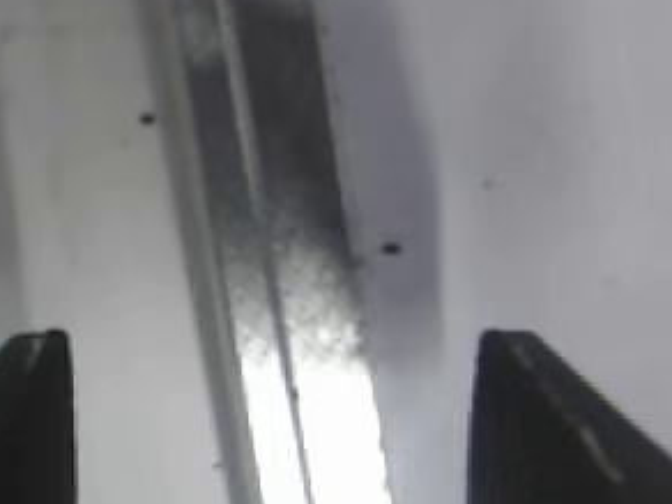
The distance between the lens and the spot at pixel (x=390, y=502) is 158mm.
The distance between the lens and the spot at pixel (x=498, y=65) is 141mm.
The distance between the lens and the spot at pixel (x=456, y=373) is 154mm.
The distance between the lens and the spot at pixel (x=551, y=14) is 140mm.
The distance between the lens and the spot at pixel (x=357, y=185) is 142mm.
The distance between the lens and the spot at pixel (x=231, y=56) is 133mm.
